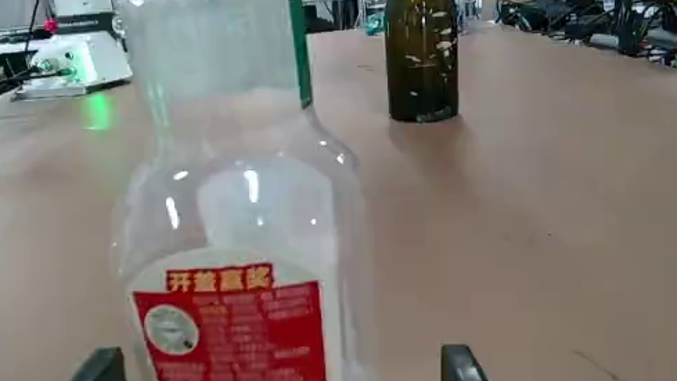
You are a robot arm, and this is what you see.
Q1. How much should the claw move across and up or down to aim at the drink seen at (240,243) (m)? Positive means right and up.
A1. -0.007, +0.042

